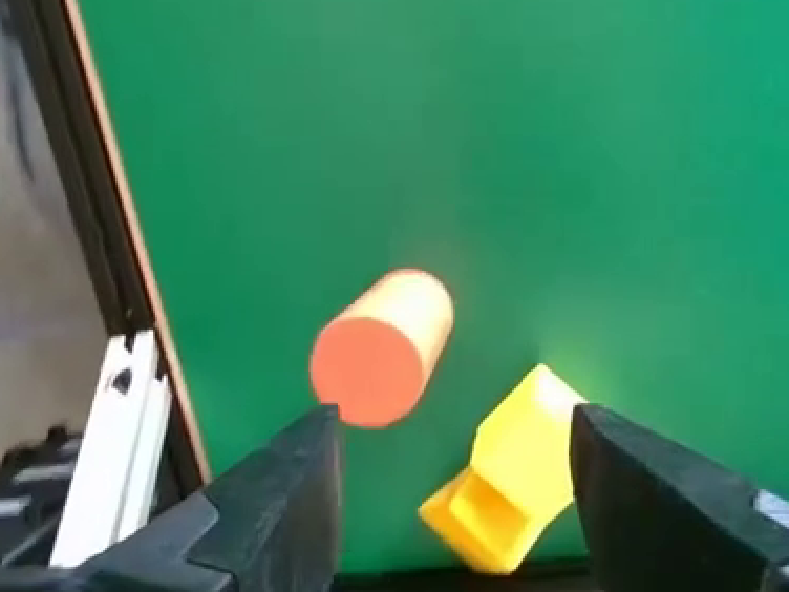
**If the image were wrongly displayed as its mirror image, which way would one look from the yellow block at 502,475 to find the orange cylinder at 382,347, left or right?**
right

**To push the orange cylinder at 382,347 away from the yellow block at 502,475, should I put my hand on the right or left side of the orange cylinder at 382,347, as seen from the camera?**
right

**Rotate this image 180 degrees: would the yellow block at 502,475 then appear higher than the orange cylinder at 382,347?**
yes

